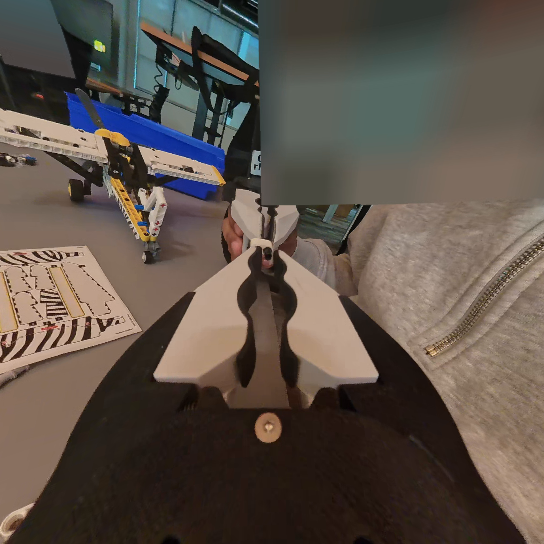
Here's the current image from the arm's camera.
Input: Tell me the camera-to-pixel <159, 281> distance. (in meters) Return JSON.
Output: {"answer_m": 0.250}
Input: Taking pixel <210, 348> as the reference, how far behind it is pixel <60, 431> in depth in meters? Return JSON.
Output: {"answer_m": 0.051}
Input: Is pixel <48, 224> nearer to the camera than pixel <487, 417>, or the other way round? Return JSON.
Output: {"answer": "pixel <487, 417>"}
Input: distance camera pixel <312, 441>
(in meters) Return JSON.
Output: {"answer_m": 0.048}
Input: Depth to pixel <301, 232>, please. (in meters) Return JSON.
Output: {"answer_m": 3.108}
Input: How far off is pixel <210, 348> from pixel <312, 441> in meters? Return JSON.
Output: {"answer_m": 0.039}
